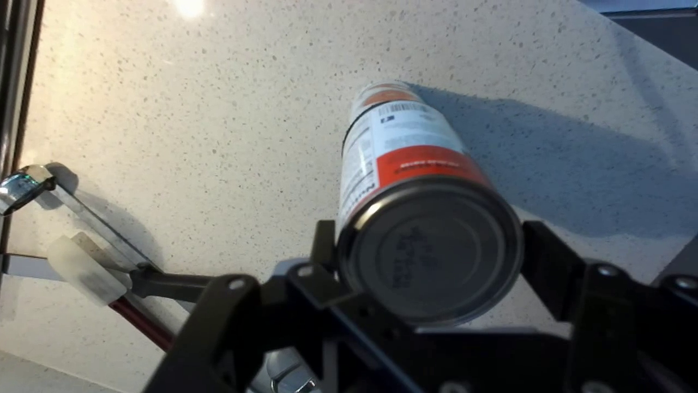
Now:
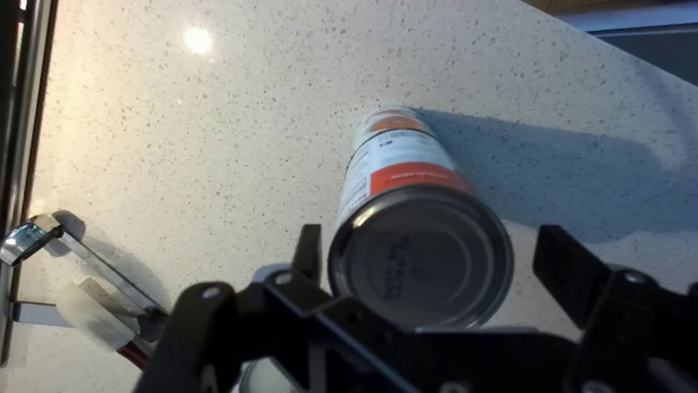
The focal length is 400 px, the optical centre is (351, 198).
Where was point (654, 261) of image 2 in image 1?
[633, 234]
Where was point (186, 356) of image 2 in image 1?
on the gripper
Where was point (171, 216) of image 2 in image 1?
[166, 173]
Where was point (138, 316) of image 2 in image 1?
[130, 272]
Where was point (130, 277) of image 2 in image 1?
[122, 233]
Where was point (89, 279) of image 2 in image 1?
[80, 233]
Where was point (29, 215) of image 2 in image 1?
[20, 165]
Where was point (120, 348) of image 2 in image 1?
[111, 302]
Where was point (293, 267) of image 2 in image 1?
on the gripper
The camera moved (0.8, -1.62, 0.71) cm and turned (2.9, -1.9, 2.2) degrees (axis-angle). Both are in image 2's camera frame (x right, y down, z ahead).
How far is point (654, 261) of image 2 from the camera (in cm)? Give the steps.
In image 1: (633, 234)
Lens distortion: small
Without the rotation = (633, 234) rotated by (-2.9, 1.9, -2.2) degrees = (657, 244)
Disparity in y = 244 - 261 = -17 px
Pixels from centre = 244 - 198 = 46 px
Depth = (focal length * move down - pixels from centre * move ahead) / disparity = (400 * (-1.62) - 46 * 0.71) / (-17) = (-648 - 32.66) / (-17) = -680.66 / (-17) = 40.0 cm
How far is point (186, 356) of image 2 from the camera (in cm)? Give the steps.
In image 1: it moves with the camera, so can't triangulate
Estimated depth ~ 8.5 cm
